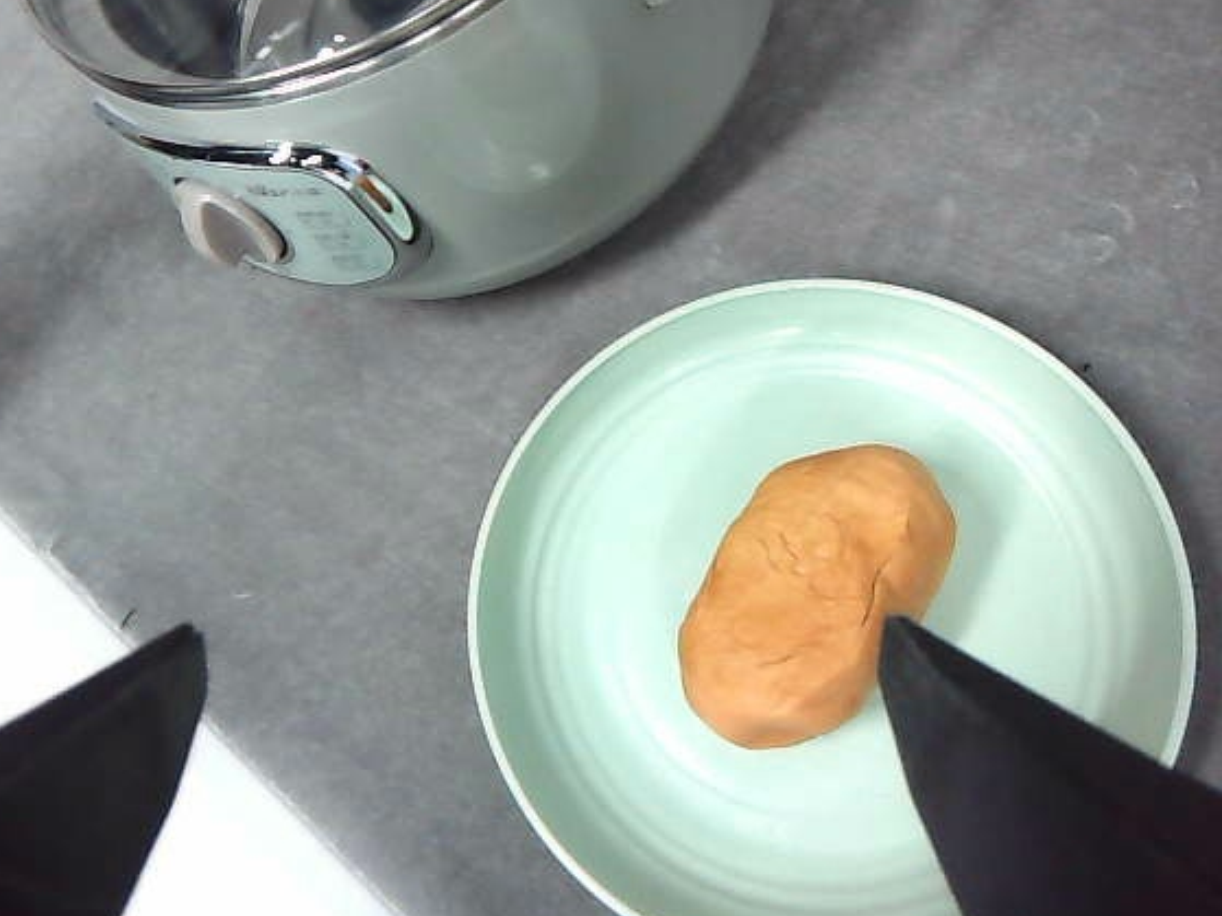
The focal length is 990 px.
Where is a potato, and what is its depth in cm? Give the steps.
Position in the image: (816, 597)
Opposite edges: (717, 731), (907, 453)
Span in the image = sqrt((907 - 717)^2 + (731 - 453)^2) = 337 px
Physical span ≈ 8.9 cm
Depth = focal length * physical span / span in the image = 990 * 8.9 / 337 = 26.1 cm
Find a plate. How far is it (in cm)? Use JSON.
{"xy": [569, 549], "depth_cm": 33.0}
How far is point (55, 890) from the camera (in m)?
0.09
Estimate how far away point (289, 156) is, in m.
0.29
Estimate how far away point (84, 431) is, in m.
0.43
